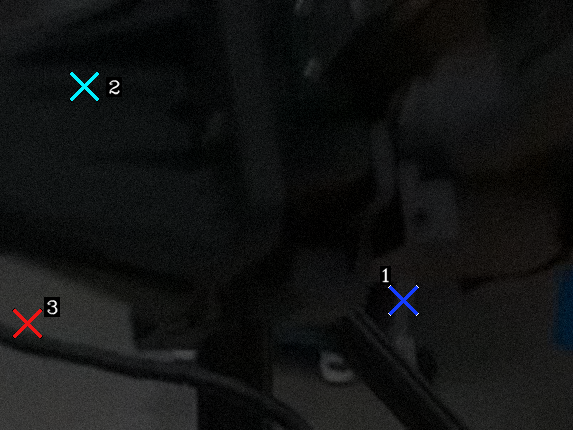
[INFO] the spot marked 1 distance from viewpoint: 2538 millimetres
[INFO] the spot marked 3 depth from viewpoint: 2864 millimetres
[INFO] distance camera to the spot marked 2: 148 millimetres
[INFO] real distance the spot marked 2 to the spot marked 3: 2853 millimetres
